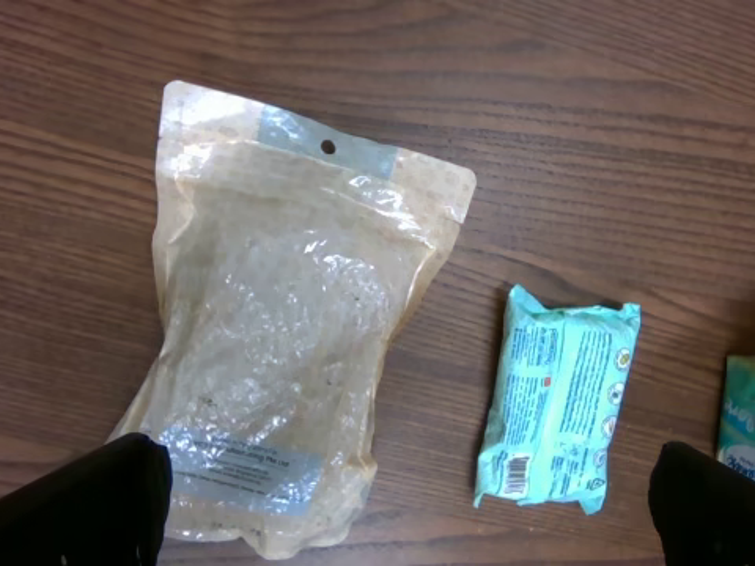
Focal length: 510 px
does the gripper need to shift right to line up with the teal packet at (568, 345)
yes
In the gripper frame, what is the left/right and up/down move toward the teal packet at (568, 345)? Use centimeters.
8.9 to the right and 7.8 down
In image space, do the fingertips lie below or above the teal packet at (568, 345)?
below
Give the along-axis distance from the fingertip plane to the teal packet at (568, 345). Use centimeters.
16.2
